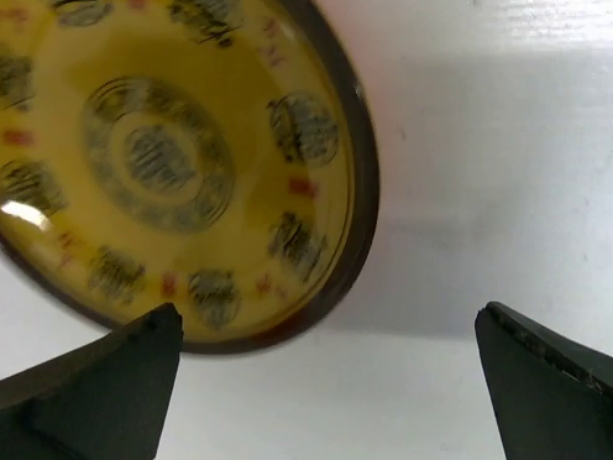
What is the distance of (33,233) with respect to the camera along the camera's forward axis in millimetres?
184

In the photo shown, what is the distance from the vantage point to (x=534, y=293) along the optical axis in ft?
0.53

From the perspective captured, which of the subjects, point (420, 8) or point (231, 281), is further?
point (231, 281)

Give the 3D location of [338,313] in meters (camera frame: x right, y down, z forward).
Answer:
(0.012, 0.032, 0.187)

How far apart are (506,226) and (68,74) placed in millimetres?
146

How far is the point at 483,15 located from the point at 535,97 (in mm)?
27

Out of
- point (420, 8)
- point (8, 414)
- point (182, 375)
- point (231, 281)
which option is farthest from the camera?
point (182, 375)

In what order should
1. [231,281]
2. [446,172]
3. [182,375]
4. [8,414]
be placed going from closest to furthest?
[8,414] → [446,172] → [231,281] → [182,375]

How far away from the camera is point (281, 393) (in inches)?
8.61

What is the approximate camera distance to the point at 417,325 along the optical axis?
18.1 centimetres

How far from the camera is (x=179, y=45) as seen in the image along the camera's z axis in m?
0.14

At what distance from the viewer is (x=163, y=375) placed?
13.4 centimetres

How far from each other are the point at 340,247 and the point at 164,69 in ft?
0.24

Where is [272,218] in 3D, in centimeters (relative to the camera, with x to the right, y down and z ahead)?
(-1.1, -0.4, 16.0)

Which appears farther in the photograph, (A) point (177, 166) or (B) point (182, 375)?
(B) point (182, 375)

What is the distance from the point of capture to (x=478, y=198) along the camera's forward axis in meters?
0.15

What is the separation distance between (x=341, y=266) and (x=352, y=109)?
0.05m

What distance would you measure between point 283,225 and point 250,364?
0.269 feet

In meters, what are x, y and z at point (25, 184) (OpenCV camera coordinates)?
(-0.099, -0.016, 0.177)

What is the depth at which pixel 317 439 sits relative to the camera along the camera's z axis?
0.23m

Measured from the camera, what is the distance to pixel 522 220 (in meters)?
0.15

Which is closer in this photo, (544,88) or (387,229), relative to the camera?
(544,88)

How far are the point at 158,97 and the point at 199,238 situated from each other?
0.05 m
